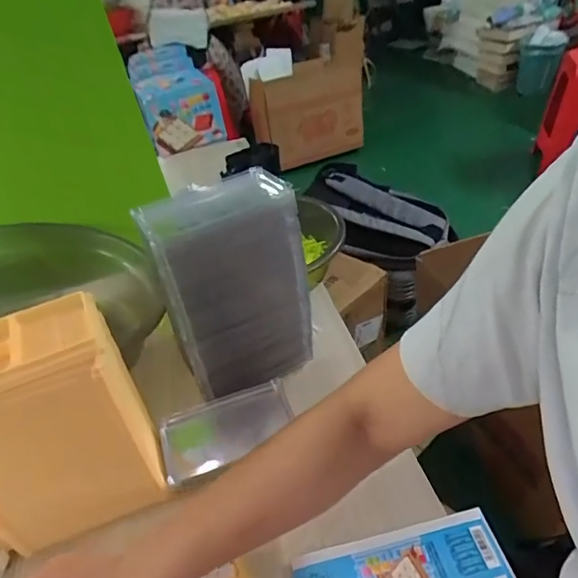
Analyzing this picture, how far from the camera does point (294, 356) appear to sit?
1.826 ft

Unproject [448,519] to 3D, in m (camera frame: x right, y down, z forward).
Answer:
(0.141, 0.204, 0.420)

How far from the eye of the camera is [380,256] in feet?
4.441

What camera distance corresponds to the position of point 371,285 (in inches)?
47.58

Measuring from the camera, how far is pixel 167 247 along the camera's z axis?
0.415m

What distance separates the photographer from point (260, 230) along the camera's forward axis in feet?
1.469

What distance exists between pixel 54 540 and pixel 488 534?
1.283 ft

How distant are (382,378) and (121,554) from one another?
230mm

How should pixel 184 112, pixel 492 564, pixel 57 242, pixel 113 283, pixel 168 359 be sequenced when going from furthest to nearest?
pixel 184 112, pixel 113 283, pixel 57 242, pixel 168 359, pixel 492 564

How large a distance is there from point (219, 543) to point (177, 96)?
3.218ft

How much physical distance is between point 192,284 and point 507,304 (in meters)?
0.276

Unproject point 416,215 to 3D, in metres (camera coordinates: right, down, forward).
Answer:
(0.382, -0.221, 1.427)

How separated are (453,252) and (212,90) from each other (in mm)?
716

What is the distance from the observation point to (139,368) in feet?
1.946

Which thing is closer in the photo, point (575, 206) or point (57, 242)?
point (575, 206)

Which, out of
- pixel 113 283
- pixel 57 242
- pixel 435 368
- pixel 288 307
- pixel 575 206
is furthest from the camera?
pixel 113 283

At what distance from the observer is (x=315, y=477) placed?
372 mm

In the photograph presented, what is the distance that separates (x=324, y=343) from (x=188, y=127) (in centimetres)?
74.9

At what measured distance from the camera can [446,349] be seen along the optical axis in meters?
0.302

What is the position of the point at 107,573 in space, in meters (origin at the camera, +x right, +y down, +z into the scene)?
(-0.130, 0.204, 0.340)

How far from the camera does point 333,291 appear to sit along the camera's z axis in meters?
1.214

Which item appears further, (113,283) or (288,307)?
(113,283)
